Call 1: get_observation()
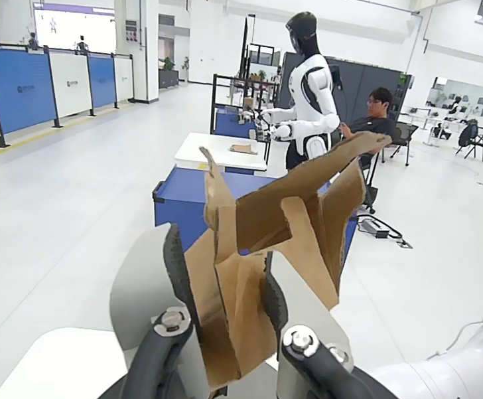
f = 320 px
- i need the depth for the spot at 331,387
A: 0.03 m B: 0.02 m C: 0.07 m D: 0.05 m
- C
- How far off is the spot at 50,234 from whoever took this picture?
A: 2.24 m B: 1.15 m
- A
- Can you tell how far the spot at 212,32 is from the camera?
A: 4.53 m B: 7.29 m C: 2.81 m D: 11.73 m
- B
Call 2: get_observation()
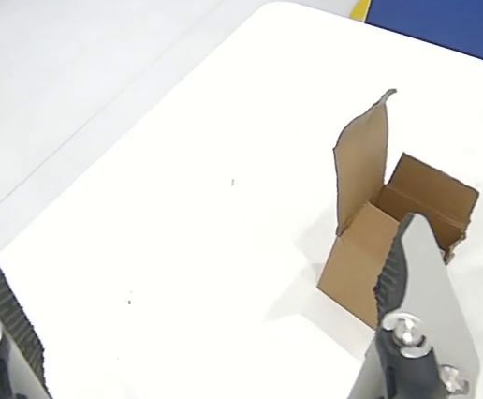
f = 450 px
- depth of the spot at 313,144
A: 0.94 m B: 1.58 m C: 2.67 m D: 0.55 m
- D
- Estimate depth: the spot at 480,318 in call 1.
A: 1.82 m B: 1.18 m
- A
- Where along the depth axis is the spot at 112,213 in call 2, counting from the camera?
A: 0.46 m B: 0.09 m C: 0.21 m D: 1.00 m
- A
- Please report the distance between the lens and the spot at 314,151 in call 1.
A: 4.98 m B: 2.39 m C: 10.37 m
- B
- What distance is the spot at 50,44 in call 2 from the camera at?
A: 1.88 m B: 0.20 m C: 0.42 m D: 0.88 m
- A
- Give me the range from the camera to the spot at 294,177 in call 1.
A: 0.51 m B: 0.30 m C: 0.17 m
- C
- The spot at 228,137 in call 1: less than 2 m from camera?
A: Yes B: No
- B
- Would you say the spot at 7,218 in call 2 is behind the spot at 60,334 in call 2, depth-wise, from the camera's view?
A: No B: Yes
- B
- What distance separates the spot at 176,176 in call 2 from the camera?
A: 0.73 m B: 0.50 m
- B
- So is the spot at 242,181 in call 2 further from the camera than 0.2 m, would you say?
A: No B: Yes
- B
